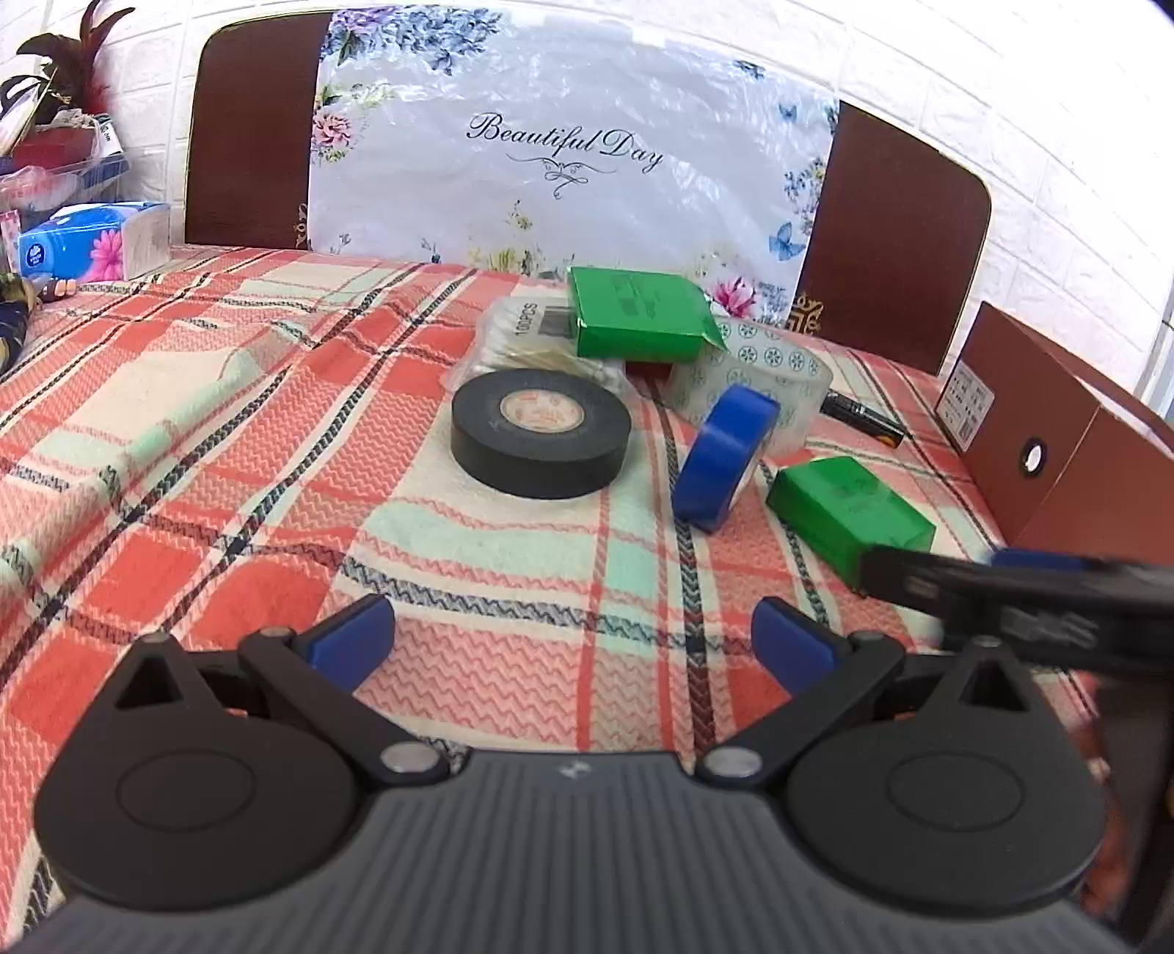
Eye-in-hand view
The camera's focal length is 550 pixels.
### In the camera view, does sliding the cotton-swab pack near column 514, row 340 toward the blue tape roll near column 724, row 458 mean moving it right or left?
right

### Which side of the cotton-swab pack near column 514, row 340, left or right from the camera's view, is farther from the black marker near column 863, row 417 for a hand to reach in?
left

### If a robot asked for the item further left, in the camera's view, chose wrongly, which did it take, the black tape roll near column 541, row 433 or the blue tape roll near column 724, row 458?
the blue tape roll

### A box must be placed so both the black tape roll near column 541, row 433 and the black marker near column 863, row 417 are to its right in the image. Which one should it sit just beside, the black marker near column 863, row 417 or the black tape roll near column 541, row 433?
the black tape roll

